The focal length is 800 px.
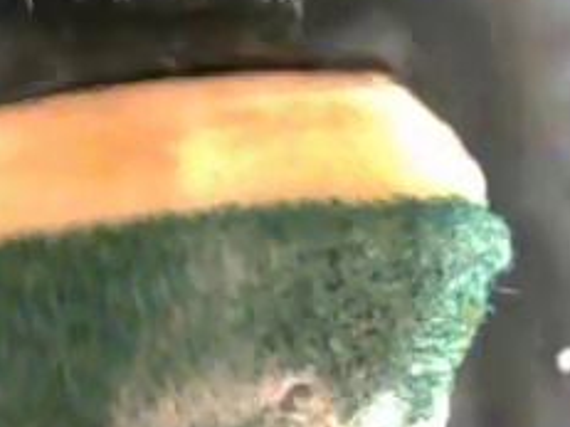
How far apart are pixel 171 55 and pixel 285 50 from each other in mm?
13

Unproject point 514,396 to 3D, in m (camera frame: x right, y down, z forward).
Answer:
(0.031, 0.025, 0.116)

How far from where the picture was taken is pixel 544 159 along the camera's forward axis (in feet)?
0.347

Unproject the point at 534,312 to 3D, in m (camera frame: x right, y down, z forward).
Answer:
(0.032, 0.013, 0.112)

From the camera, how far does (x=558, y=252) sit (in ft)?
0.363

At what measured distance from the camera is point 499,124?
0.103 metres

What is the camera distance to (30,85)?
0.086 metres

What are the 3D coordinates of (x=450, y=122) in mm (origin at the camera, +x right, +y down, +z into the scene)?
(20, -11, 101)

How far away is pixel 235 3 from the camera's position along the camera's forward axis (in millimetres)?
90

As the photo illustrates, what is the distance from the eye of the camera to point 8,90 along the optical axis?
8.6 cm

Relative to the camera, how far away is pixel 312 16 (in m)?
0.093

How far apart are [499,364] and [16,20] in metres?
0.077

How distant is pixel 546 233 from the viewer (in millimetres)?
109

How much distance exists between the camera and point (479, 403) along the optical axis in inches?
4.52
